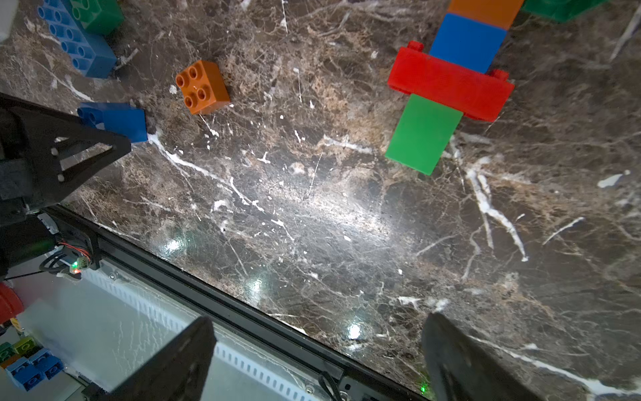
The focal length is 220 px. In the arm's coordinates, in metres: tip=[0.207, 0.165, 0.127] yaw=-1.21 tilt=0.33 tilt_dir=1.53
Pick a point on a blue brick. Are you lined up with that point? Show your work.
Blue brick: pixel (468, 40)
Going straight down, the gripper lands at: (361, 214)
Gap right in the image ~ 0.055 m
Gap up in the image ~ 0.115 m
Image right, in the arm's axes = (cos(yaw), sin(yaw)) = (cos(-1.21), sin(-1.21)) = (0.353, -0.936)
Image up, in the arm's axes = (-sin(yaw), cos(yaw)) = (0.936, 0.353)
Move = gap right * image right + gap up * image up = 0.055 * (0.353, -0.936) + 0.115 * (0.936, 0.353) = (0.127, -0.011) m
New position = tip + move = (0.207, 0.165) + (0.127, -0.011) = (0.334, 0.154) m
Length of the move = sqrt(0.127**2 + (-0.011)**2) = 0.127 m
Lined up (within 0.02 m)? 0.127 >= 0.02, so no
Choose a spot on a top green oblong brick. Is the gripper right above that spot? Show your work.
Top green oblong brick: pixel (98, 14)
Going straight down, the gripper lands at: (361, 214)
Gap right in the image ~ -0.241 m
Gap up in the image ~ 0.158 m
Image right, in the arm's axes = (cos(yaw), sin(yaw)) = (cos(-1.21), sin(-1.21)) = (0.353, -0.936)
Image up, in the arm's axes = (-sin(yaw), cos(yaw)) = (0.936, 0.353)
Move = gap right * image right + gap up * image up = -0.241 * (0.353, -0.936) + 0.158 * (0.936, 0.353) = (0.063, 0.281) m
New position = tip + move = (0.207, 0.165) + (0.063, 0.281) = (0.270, 0.446) m
Length of the move = sqrt(0.063**2 + 0.281**2) = 0.288 m
Lined up (within 0.02 m)? 0.288 >= 0.02, so no
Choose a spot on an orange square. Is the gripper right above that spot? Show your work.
Orange square: pixel (199, 81)
Going straight down, the gripper lands at: (361, 214)
Gap right in the image ~ -0.140 m
Gap up in the image ~ 0.105 m
Image right, in the arm's axes = (cos(yaw), sin(yaw)) = (cos(-1.21), sin(-1.21)) = (0.353, -0.936)
Image up, in the arm's axes = (-sin(yaw), cos(yaw)) = (0.936, 0.353)
Move = gap right * image right + gap up * image up = -0.140 * (0.353, -0.936) + 0.105 * (0.936, 0.353) = (0.049, 0.168) m
New position = tip + move = (0.207, 0.165) + (0.049, 0.168) = (0.256, 0.333) m
Length of the move = sqrt(0.049**2 + 0.168**2) = 0.175 m
Lined up (within 0.02 m)? 0.175 >= 0.02, so no
